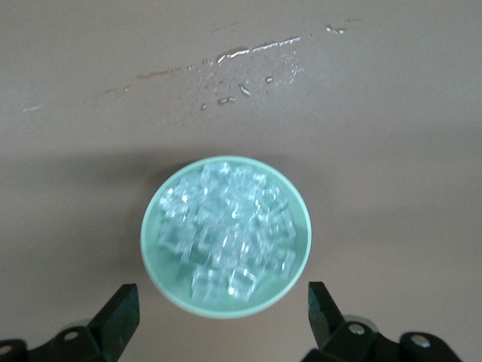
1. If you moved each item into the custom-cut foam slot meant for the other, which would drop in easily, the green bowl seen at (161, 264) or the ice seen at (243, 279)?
The ice
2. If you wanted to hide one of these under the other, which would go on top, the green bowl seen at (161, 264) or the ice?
The green bowl
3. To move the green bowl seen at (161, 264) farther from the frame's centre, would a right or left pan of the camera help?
Right
